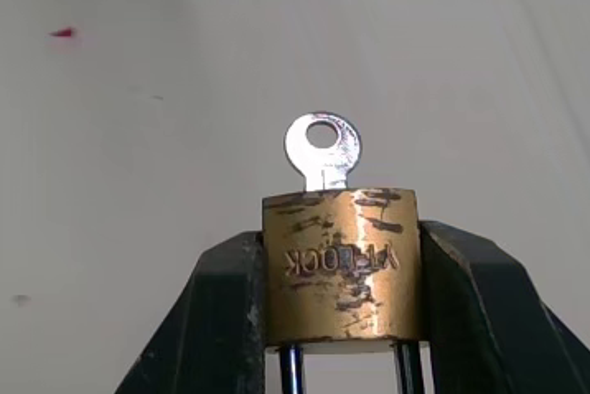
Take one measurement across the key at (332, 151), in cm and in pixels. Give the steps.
True size ~ 1.2 cm
Edges: (285, 151), (360, 151)
Size in pixels = 360 - 285 = 75 px
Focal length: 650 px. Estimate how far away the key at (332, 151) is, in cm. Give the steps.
Depth = focal length * true size / size in pixels = 650 * 1.2 / 75 = 10.4 cm
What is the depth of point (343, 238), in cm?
9.1
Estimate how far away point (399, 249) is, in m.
0.091
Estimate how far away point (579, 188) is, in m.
0.260
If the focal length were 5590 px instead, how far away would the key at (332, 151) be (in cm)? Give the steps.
Depth = focal length * true size / size in pixels = 5590 * 1.2 / 75 = 89.4 cm
